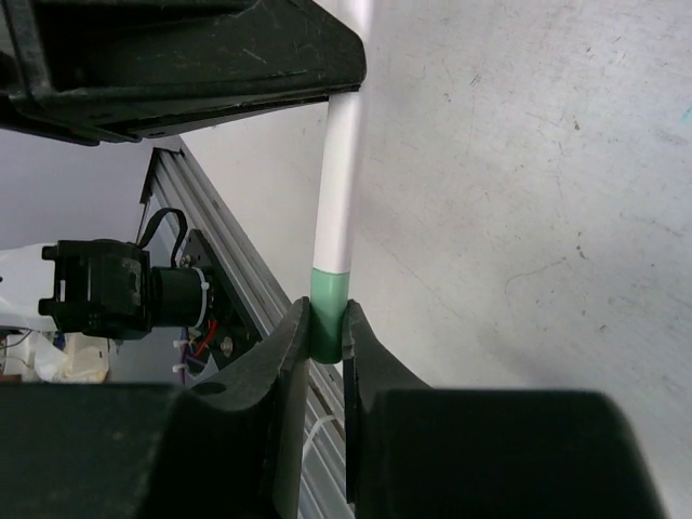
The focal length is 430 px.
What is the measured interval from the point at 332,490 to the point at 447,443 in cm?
30.3

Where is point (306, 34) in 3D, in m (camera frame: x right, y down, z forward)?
(-0.011, -0.063, 0.114)

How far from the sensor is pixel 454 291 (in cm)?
23.1

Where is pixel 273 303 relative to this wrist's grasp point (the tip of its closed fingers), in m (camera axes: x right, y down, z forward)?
(-0.059, 0.017, 0.227)

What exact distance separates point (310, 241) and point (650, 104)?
0.230 meters

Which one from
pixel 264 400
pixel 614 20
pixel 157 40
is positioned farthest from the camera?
pixel 614 20

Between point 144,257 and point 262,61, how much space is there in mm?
347

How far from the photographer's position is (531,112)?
20.5cm

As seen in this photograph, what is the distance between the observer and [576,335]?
0.182 metres

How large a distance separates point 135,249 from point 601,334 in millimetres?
378

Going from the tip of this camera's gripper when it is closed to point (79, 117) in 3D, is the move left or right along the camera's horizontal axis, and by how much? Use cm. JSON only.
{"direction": "left", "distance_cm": 6.0}

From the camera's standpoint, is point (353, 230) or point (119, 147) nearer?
point (353, 230)

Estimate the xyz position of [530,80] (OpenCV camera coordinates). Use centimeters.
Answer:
(9.1, -9.1, 20.6)

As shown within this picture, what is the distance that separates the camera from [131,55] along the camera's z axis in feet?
0.351

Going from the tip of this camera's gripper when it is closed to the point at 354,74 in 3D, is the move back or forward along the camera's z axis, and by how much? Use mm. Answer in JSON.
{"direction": "back", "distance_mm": 31}

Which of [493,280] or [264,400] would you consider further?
[493,280]

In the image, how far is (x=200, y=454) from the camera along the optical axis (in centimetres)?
4.5

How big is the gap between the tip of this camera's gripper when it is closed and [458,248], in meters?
0.109

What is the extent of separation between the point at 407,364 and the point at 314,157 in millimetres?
182

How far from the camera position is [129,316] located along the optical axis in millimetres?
368

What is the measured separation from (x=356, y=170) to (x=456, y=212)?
0.385 feet

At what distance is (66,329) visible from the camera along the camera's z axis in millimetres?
351

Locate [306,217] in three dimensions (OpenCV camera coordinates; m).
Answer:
(-0.032, -0.039, 0.343)

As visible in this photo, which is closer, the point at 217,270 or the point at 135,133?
the point at 135,133

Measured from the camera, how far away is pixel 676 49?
6.40 inches

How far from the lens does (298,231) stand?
34.9 centimetres

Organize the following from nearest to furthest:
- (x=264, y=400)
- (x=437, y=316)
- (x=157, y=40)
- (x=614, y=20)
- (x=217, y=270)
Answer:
(x=264, y=400) < (x=157, y=40) < (x=614, y=20) < (x=437, y=316) < (x=217, y=270)
